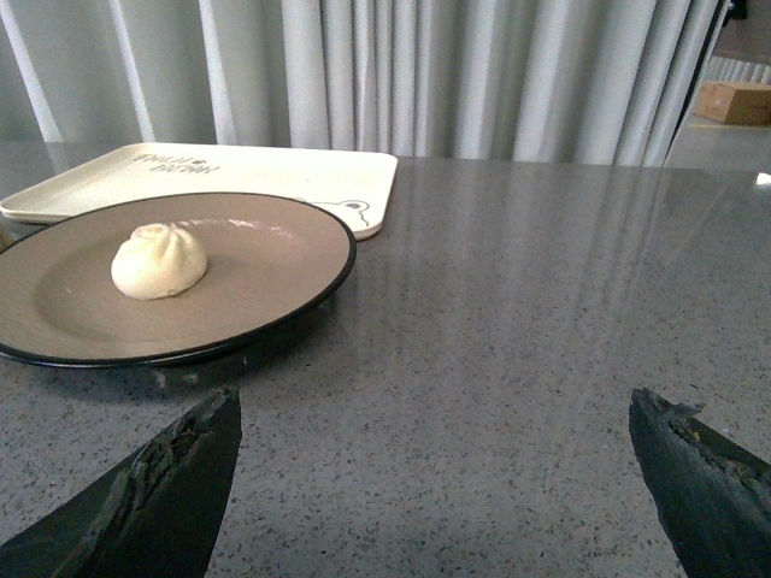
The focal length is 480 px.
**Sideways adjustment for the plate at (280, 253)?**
Left 8.7 centimeters

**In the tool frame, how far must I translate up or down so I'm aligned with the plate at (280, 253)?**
Down 8.1 centimeters

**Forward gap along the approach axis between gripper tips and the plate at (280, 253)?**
24.5 centimeters

